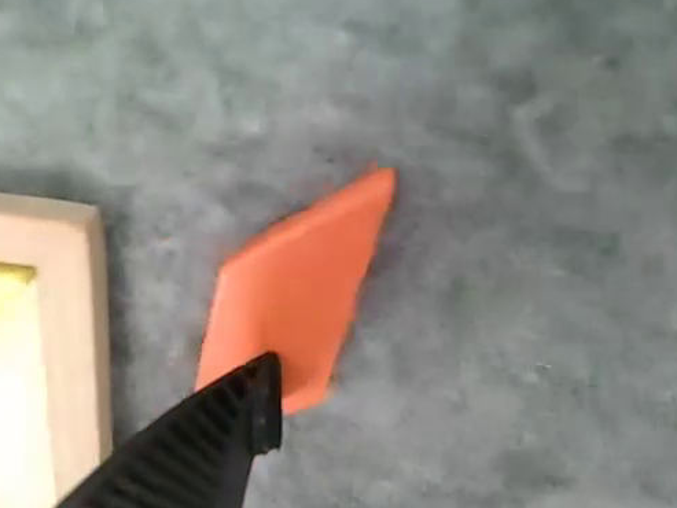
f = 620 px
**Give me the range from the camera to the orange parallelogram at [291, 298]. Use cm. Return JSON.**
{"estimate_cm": 11.3}

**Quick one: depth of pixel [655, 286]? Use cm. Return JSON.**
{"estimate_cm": 12.1}

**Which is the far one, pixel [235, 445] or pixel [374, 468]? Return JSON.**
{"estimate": "pixel [374, 468]"}

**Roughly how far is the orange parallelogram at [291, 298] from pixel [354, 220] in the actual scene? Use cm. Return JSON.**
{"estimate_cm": 1.9}

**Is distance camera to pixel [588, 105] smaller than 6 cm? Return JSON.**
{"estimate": false}

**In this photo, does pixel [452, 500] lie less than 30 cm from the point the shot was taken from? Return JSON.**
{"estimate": true}

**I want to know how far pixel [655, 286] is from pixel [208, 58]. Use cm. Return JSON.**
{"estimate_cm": 9.3}

